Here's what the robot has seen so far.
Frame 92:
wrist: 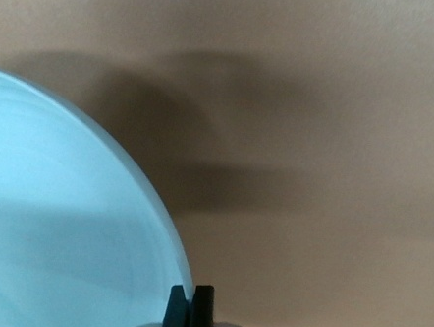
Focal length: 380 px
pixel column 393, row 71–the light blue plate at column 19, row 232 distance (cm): 21.1
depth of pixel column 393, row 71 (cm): 19.6
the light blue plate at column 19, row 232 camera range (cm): 19.6
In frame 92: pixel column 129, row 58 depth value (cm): 22.6
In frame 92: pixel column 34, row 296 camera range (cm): 20.9
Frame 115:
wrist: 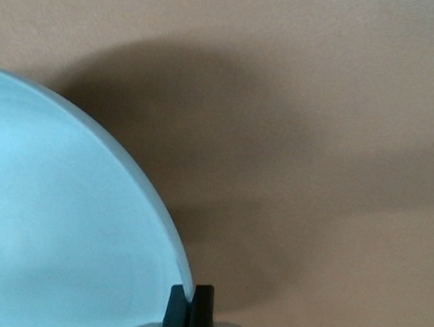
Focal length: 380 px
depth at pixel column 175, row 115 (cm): 23.3
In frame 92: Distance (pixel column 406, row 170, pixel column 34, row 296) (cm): 22.1
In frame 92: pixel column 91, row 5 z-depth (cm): 21.9
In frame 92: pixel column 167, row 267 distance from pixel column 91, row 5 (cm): 15.4
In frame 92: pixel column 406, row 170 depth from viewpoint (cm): 21.5
